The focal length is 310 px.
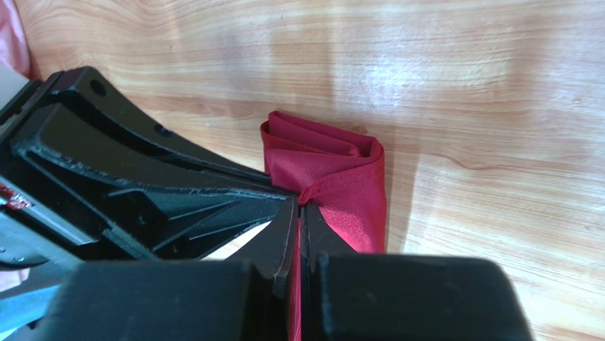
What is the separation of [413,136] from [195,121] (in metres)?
0.178

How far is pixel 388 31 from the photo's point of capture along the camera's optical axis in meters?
0.147

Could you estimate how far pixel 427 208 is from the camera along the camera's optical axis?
174 millimetres

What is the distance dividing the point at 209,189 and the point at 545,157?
15.2 centimetres

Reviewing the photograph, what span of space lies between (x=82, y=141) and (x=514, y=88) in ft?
0.579

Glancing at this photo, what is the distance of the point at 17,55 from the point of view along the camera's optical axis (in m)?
0.372

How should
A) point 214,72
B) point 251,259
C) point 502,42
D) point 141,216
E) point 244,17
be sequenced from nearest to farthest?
1. point 251,259
2. point 502,42
3. point 141,216
4. point 244,17
5. point 214,72

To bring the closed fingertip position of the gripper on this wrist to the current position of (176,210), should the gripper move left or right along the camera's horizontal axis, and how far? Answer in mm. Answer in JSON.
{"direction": "left", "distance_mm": 61}

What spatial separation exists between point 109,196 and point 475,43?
17.1 cm

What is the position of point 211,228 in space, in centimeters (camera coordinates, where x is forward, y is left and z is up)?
(16.9, 4.8, -3.3)

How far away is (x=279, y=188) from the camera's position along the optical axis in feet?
0.549

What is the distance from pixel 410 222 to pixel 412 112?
0.220ft

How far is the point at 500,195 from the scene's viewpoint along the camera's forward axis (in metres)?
0.149

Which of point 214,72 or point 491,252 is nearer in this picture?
point 491,252

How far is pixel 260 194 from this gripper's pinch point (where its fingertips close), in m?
0.021

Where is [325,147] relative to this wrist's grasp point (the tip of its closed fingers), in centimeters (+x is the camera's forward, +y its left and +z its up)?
(2.1, -1.6, 2.9)

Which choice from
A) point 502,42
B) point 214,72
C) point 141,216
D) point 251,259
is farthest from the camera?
point 214,72

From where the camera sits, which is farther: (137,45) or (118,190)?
(137,45)

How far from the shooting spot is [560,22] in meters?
0.113

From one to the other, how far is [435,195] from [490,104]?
0.055 meters

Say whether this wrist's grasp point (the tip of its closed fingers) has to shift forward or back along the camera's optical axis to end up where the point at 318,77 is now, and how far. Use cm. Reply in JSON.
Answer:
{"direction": "forward", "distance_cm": 2.9}

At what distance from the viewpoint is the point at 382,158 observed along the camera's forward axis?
0.497 feet

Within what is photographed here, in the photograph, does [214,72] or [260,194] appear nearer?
[260,194]

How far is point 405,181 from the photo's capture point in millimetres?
174

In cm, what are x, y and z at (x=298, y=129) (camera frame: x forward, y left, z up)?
(18.2, 0.0, 2.4)

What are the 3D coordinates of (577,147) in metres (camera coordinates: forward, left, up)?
(0.125, -0.116, 0.009)

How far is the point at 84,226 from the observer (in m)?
0.122
